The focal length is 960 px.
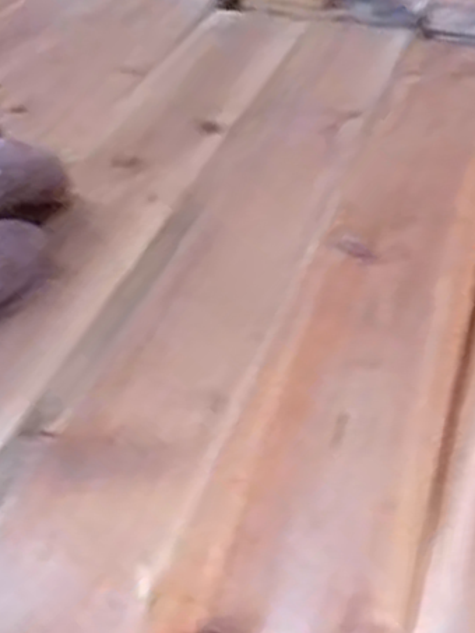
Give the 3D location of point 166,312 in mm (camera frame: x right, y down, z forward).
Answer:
(-25, -1, 337)

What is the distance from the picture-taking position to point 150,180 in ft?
1.389

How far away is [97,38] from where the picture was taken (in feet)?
1.846

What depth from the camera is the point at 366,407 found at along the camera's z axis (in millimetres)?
302

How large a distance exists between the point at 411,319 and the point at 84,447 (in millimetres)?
130

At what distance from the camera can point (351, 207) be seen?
410 mm

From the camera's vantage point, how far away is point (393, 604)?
0.237 metres

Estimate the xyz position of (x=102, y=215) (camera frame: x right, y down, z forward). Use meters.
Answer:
(-0.055, -0.041, 0.393)

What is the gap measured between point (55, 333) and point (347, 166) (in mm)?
181

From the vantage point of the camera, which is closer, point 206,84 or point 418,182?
point 418,182

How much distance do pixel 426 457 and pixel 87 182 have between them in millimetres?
203

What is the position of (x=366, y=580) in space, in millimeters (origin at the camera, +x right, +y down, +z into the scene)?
(33, 68, 243)

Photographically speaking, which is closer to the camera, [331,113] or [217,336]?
[217,336]

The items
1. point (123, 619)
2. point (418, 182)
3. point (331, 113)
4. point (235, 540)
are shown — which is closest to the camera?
point (123, 619)

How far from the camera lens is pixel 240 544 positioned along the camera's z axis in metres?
0.251

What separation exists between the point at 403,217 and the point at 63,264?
0.143 m

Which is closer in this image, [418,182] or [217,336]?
[217,336]

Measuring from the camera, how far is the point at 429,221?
0.405 meters

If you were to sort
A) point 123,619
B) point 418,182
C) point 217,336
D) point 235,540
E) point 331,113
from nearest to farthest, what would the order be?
point 123,619 → point 235,540 → point 217,336 → point 418,182 → point 331,113

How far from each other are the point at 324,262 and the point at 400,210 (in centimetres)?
5.7

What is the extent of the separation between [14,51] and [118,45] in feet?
0.191

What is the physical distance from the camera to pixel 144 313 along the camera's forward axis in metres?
0.336

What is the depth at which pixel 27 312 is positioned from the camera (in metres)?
0.328
